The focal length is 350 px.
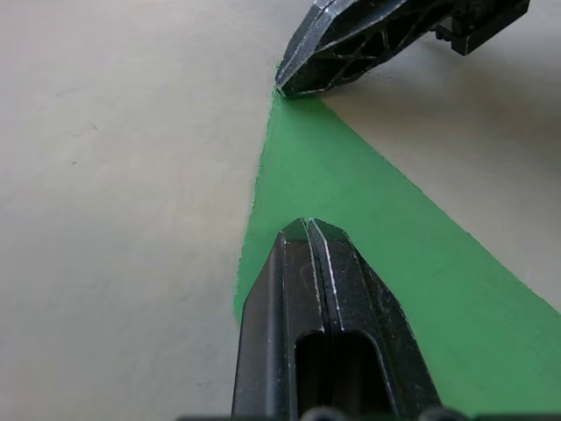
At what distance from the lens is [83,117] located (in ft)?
0.363

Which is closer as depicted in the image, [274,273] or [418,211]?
[274,273]

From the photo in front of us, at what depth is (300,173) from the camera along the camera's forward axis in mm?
109

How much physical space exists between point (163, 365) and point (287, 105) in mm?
91

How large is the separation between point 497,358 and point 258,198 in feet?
0.253

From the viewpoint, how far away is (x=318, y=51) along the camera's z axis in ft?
0.361

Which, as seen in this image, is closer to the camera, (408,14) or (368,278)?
(368,278)

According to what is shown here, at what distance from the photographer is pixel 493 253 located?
10.5 centimetres

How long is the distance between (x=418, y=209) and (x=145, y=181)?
0.085 meters

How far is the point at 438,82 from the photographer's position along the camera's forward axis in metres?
0.139

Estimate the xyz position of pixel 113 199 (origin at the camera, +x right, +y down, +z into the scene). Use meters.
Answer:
(-0.047, -0.003, 0.097)

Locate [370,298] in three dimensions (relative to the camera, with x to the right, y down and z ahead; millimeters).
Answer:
(17, 17, 65)

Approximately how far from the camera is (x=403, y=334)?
61mm

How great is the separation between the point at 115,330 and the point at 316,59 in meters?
0.098

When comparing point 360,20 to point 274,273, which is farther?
point 360,20

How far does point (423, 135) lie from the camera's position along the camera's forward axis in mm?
125

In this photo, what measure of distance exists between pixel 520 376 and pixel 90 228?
119mm

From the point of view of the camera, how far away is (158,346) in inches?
3.14

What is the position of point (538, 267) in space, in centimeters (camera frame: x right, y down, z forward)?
(7.8, 1.7, 10.3)

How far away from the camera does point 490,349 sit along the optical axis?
0.294 feet

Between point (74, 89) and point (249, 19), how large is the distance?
7.5 centimetres
